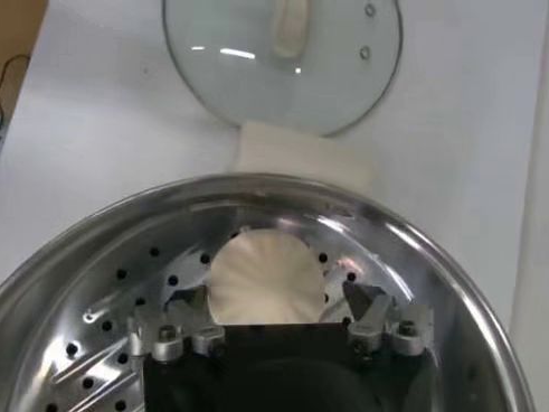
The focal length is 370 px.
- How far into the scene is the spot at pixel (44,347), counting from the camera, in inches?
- Its depth is about 8.9 inches.
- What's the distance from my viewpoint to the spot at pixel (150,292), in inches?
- That's 10.2 inches.
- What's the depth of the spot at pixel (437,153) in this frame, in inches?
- That's 18.0 inches.
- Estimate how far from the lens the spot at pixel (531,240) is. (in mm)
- About 461 millimetres from the camera.
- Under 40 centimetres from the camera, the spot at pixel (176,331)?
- yes
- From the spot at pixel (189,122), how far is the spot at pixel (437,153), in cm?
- I'd say 30.1 centimetres.
